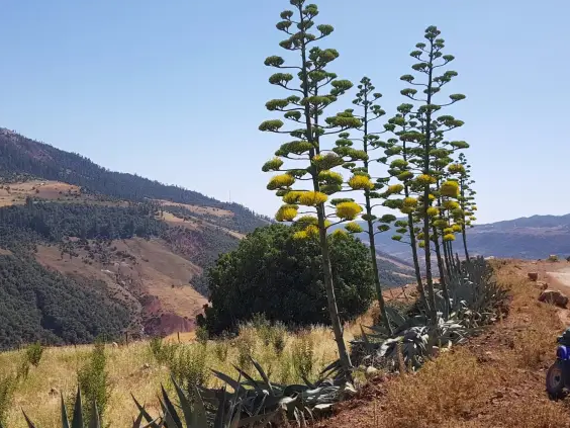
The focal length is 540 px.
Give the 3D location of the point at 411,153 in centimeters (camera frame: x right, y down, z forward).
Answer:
(279, -133, 1227)

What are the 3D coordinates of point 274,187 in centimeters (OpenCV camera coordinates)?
(-15, -35, 734)

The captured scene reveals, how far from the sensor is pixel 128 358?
46.6ft

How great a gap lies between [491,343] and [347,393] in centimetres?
409

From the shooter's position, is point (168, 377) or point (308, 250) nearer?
point (168, 377)

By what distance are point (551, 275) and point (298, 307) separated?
13541mm

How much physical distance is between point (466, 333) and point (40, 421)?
7889 millimetres

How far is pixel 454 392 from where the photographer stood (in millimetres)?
6304

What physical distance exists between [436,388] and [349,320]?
58.4 ft

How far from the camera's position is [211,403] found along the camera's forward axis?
6893 mm

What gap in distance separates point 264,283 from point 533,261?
2945cm

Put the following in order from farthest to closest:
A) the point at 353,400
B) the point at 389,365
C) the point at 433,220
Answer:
1. the point at 433,220
2. the point at 389,365
3. the point at 353,400

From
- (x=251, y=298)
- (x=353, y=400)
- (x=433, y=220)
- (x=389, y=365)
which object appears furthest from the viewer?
(x=251, y=298)

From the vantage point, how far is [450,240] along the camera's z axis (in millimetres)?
20839

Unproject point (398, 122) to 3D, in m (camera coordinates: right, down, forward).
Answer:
(2.36, -1.89, 11.59)

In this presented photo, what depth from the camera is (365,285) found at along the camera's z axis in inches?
1020

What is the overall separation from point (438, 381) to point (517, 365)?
257 cm

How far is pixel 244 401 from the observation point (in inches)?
271

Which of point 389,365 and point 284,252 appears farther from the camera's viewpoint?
point 284,252

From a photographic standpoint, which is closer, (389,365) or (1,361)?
(389,365)

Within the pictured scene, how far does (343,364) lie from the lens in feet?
25.4

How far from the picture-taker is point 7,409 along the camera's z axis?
27.0ft

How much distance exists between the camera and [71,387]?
10903mm
